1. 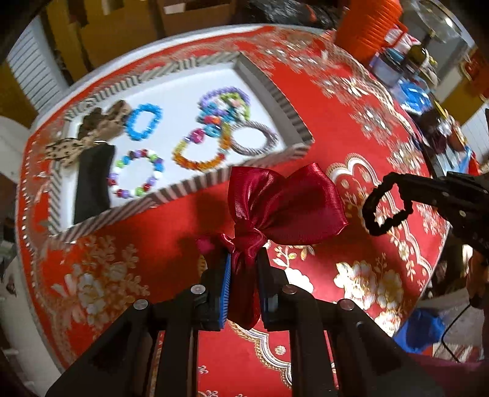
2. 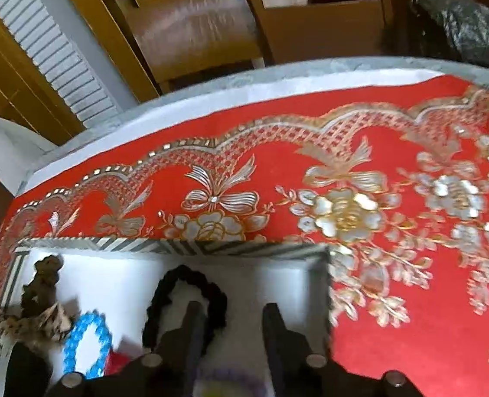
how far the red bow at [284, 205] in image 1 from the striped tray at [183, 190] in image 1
Roughly 10.9 centimeters in a straight line.
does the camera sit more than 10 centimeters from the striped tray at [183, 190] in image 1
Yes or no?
yes
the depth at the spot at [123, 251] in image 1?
16.7 centimeters or so.
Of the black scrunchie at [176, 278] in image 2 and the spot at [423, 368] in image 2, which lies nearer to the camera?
The spot at [423, 368] in image 2, it seems.
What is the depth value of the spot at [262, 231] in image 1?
Somewhere near 11.4 centimeters.
